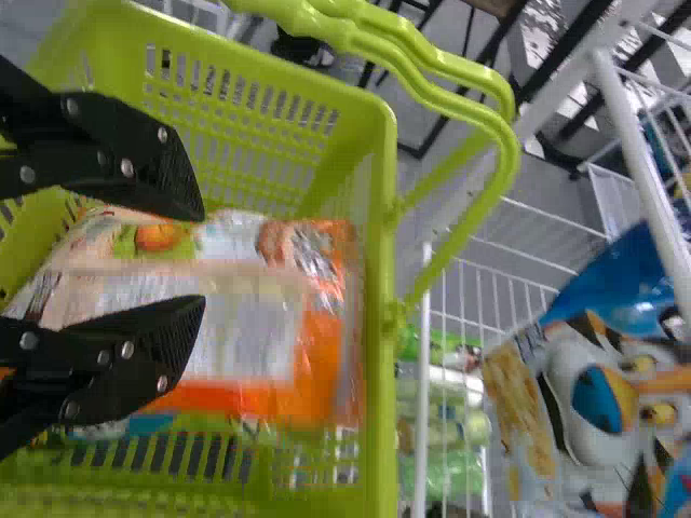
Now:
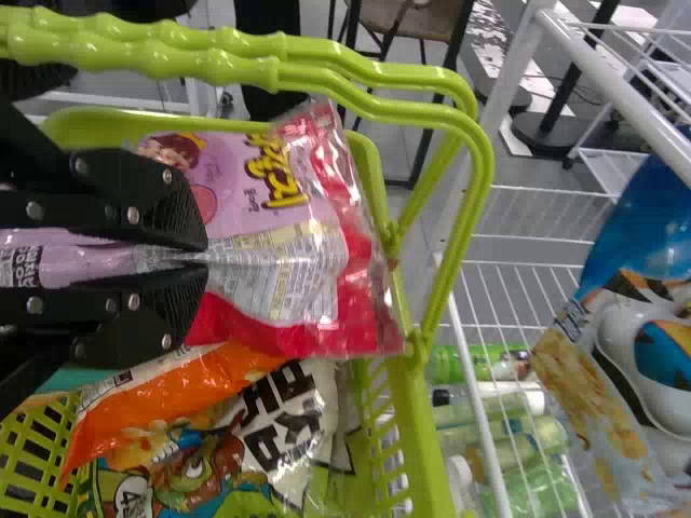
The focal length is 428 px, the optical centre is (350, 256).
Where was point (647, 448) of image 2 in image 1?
[556, 469]
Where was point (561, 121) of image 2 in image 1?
[583, 131]
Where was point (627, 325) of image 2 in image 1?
[576, 362]
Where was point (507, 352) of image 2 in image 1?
[463, 345]
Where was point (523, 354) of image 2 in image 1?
[475, 350]
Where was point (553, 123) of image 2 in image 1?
[574, 131]
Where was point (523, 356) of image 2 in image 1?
[475, 352]
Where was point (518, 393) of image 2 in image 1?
[461, 385]
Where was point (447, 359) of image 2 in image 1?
[406, 338]
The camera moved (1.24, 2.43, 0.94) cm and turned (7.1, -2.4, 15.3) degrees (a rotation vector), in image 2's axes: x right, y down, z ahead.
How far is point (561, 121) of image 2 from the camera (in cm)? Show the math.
Same point in image 1: (583, 131)
Lens distortion: small
Without the rotation = (583, 131) rotated by (-7.1, 2.4, -15.3) degrees = (563, 126)
Shift in y = 126 - 121 = 5 px, too small to triangulate
Depth by eye ~ 216.1 cm
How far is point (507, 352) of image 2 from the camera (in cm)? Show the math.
Same point in image 1: (463, 345)
Lens distortion: small
Without the rotation = (463, 345) rotated by (-7.1, 2.4, -15.3) degrees = (514, 366)
Shift in y = 366 - 352 = 14 px
Pixels from centre = 366 - 256 = 110 px
Depth = (focal length * move down - pixels from centre * move ahead) / shift = (428 * 2.43 - 110 * 0.94) / 14 = (1040.04 - 103.4) / 14 = 936.64 / 14 = 66.9 cm
